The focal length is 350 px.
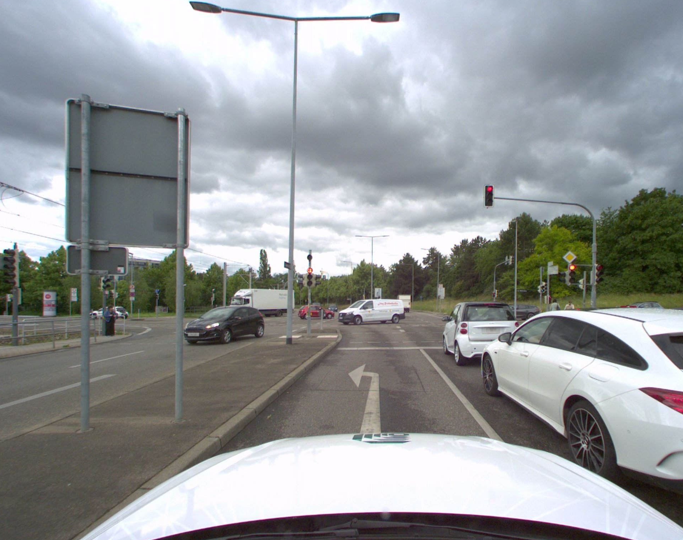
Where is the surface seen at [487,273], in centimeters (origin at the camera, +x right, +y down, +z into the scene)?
(3163, 77, 7198)

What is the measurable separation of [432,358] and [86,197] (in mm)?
7726

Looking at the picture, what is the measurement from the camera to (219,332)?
13.6 meters

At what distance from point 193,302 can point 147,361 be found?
59905 millimetres

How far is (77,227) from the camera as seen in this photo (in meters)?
4.39

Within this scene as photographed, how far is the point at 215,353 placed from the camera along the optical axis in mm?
10906

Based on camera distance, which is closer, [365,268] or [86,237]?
[86,237]

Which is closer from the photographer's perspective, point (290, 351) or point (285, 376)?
point (285, 376)

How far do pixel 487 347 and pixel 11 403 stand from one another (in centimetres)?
763

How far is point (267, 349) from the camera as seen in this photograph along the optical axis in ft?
34.3

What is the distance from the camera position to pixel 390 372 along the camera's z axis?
723 cm

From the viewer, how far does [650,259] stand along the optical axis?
147 feet

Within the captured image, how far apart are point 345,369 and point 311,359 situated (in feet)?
3.86

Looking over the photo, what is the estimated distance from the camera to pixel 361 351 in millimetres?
10836

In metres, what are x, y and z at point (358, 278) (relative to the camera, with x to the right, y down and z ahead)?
(3.81, 1.90, 69.49)

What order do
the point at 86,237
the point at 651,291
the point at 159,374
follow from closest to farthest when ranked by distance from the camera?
the point at 86,237 < the point at 159,374 < the point at 651,291

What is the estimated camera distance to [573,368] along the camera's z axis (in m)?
2.91

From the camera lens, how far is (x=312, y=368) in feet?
25.7

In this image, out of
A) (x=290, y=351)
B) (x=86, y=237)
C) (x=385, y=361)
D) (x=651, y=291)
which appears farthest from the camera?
(x=651, y=291)

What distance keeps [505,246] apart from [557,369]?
202 feet

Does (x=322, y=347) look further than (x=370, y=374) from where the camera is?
Yes

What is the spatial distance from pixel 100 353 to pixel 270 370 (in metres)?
7.78

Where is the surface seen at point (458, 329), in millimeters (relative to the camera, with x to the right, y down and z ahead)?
(2831, 1419, 7974)
